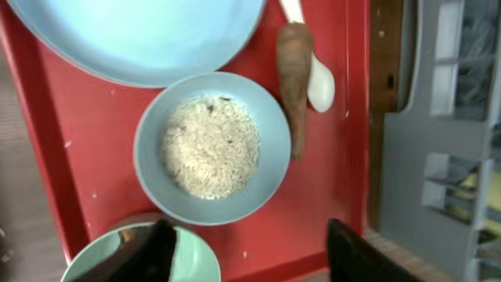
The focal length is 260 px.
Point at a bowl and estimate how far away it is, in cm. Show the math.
Pixel: (196, 211)
Edges: (135, 170), (288, 128)
Span in the image = √((288 − 135)² + (170 − 128)²) = 159 px
True span ≈ 12.0 cm
Distance = focal length × true span ÷ span in the image = 260 × 12.0 ÷ 159 = 19.6 cm
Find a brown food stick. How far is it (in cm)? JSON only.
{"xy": [294, 39], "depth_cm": 21.0}
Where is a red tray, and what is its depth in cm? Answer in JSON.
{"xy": [82, 110], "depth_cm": 20.3}
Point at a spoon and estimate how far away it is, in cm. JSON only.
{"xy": [322, 85], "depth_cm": 25.1}
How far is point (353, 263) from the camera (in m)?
0.070
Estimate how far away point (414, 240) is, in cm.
27.9
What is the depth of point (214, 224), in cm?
20.1
